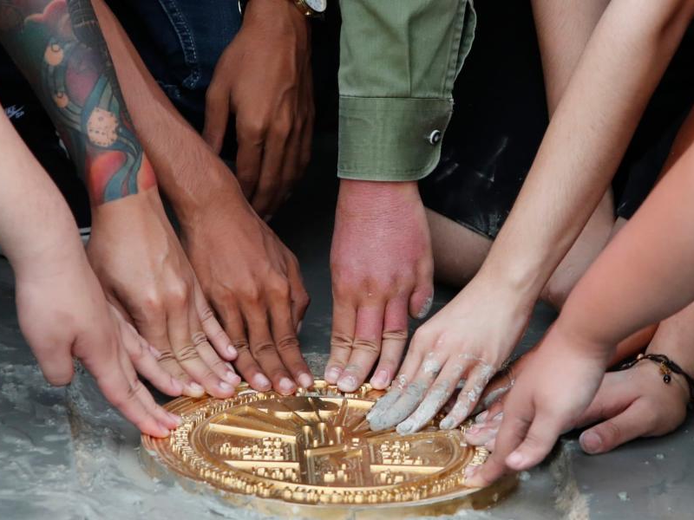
### Give me the depth of the beaded bracelet at <668, 372>. I need it in m.
1.31

### Tell me how far into the scene the spot at pixel <663, 204> sits, measured from the camera. I need it in m.
1.04

### What's the spatial distance between the circular inscription on plaque at <311, 449> and the beaded bracelet at <668, 372> in m?
0.29

### Find the distance between the spot at pixel <407, 233> and the camera. I need it in m.
1.43

### How far off is the circular inscription on plaque at <311, 449> from whoever took this picture in m?
1.25

